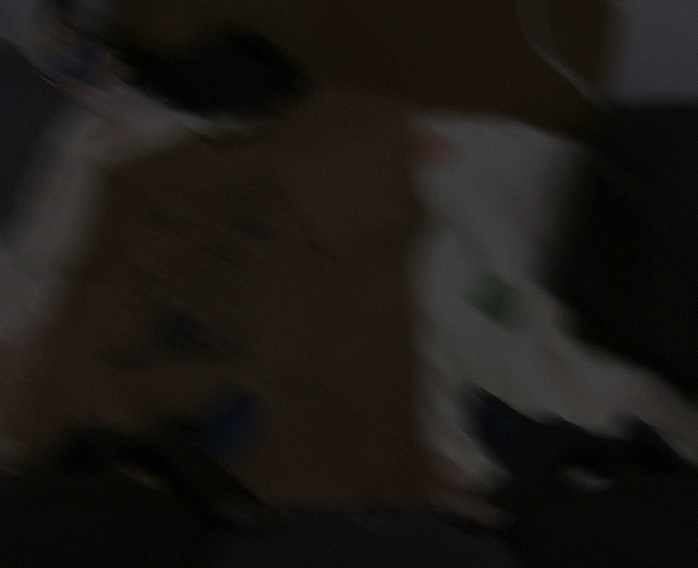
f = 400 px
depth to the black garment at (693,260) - 23.1 cm
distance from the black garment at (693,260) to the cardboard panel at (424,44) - 45.7 cm
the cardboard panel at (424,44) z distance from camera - 50.1 cm
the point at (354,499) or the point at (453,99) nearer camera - The point at (354,499)
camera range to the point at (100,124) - 69.0 cm
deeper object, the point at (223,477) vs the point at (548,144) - The point at (548,144)
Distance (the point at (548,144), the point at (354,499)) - 45.4 cm
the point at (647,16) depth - 27.9 cm
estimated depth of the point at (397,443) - 30.4 cm
